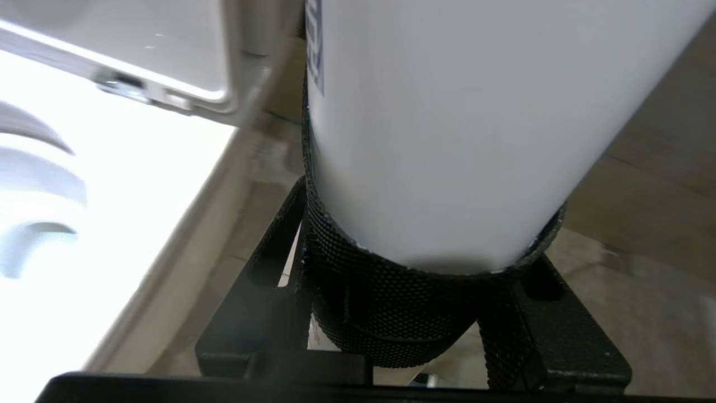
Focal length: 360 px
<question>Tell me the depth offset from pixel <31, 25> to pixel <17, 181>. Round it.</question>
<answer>It's 10 cm farther away.</answer>
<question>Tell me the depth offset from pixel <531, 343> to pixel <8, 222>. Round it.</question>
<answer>It's 38 cm farther away.</answer>
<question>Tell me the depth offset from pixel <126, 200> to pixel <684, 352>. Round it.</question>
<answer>It's 53 cm farther away.</answer>
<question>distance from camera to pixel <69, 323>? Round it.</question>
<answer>It's about 28 cm away.</answer>
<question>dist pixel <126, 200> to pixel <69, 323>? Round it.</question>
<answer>About 11 cm apart.</answer>
